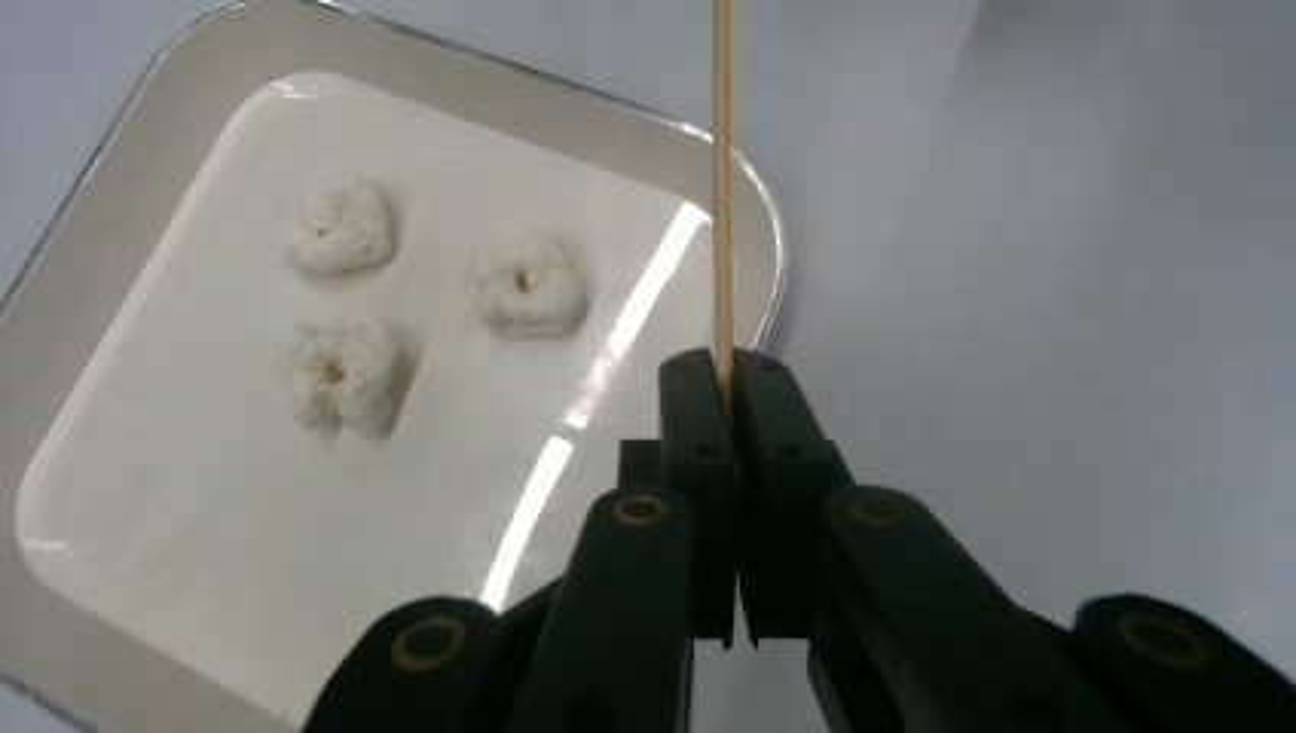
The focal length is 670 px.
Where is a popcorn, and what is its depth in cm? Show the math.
Pixel: (527, 282)
Edge pixels: (478, 284), (582, 284)
Apparent span = 582 − 478 = 104 px
True span ≈ 2.2 cm
Depth = focal length × true span / apparent span = 670 × 2.2 / 104 = 14.2 cm
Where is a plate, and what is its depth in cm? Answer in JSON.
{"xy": [221, 529], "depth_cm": 14.3}
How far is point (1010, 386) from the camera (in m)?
0.14
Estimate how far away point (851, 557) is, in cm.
6.2
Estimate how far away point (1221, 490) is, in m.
0.13
